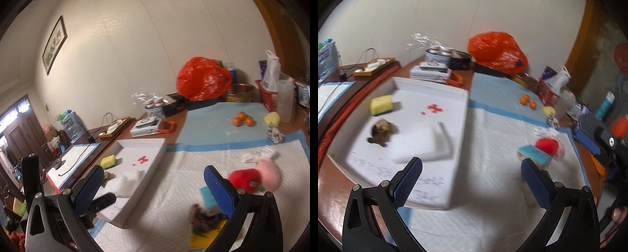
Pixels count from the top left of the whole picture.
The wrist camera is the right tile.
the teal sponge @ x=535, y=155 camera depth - 8.7 inches.
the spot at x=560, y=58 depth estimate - 24.8 inches.
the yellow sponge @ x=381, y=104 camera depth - 8.7 inches.
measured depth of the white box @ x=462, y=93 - 13.2 inches.
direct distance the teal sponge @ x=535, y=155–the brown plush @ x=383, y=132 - 12.3 inches.
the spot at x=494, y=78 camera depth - 20.9 inches.
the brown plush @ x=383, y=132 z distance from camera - 7.3 inches.
